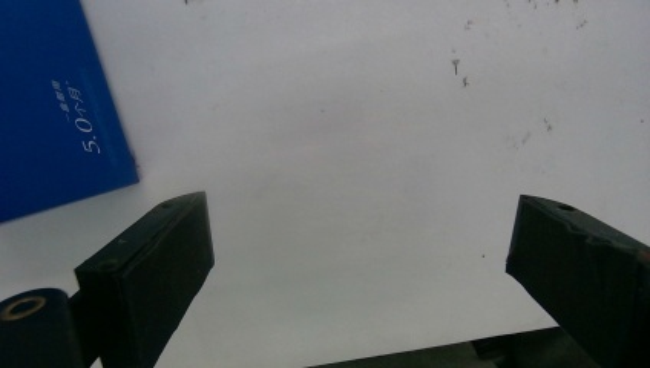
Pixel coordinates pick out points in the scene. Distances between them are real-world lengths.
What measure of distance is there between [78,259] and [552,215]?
24.2 centimetres

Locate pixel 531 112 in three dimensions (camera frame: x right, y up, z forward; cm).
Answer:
(11.1, 3.9, 17.9)

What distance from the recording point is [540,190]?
18.7 centimetres

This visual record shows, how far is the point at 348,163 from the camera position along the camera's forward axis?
186 millimetres

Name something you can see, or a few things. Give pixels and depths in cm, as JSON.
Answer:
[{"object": "open-topped blue cardboard box", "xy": [52, 115], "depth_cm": 14.0}]

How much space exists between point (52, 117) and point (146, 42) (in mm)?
64

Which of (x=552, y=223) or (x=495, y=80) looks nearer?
(x=552, y=223)

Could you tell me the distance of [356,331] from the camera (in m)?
0.206

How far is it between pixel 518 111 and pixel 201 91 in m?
0.173

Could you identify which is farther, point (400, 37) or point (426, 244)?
point (426, 244)

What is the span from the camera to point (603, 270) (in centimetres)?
6.5

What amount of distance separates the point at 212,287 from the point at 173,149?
8.6 cm

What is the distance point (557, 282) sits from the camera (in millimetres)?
78

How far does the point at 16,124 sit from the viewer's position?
0.123m

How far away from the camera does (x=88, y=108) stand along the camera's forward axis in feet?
0.524

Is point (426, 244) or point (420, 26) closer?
point (420, 26)

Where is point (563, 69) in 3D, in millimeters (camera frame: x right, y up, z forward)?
(126, 61, 174)

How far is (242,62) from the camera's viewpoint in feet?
0.583
